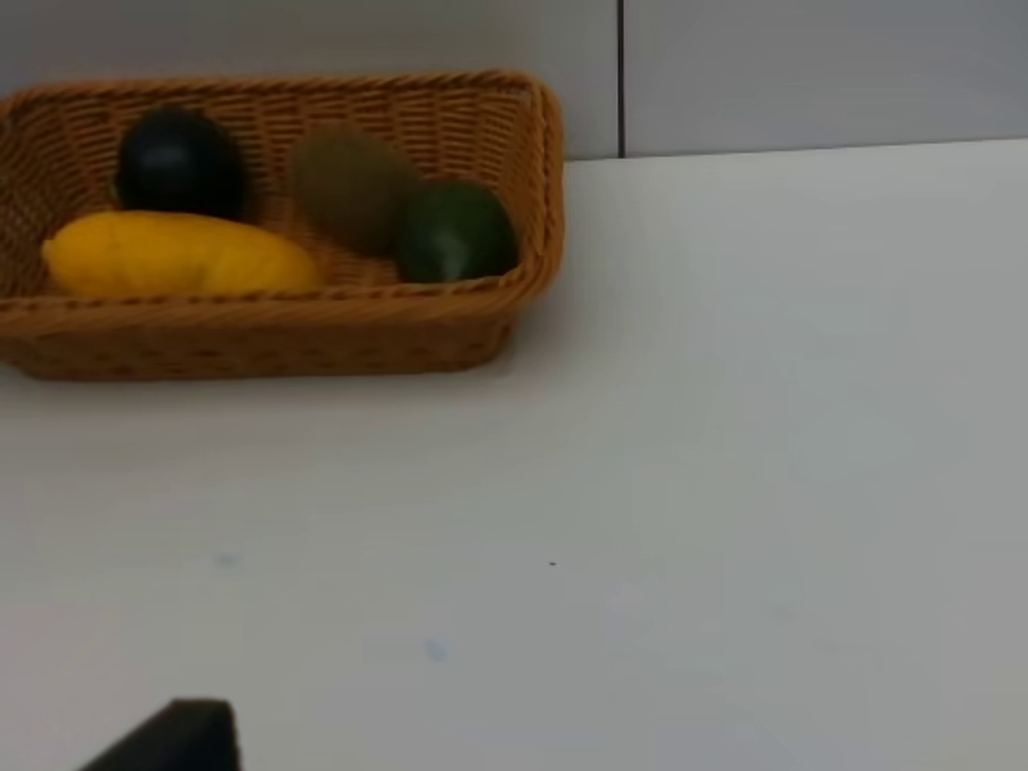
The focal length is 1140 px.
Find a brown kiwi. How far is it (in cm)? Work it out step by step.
Pixel: (354, 182)
Endpoints: (328, 235), (368, 135)
Span in pixels = sqrt((368 - 328)^2 + (235 - 135)^2) = 108 px
Actual span: about 5.2 cm
Distance = focal length * actual span / span in pixels = 1140 * 5.2 / 108 = 54.9 cm
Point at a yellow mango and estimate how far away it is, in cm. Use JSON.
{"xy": [106, 254], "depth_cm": 48.7}
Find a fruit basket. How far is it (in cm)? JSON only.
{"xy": [488, 125], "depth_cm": 60.1}
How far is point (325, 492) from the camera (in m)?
0.469
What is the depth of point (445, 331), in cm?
48.5
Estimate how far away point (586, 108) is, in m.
0.624
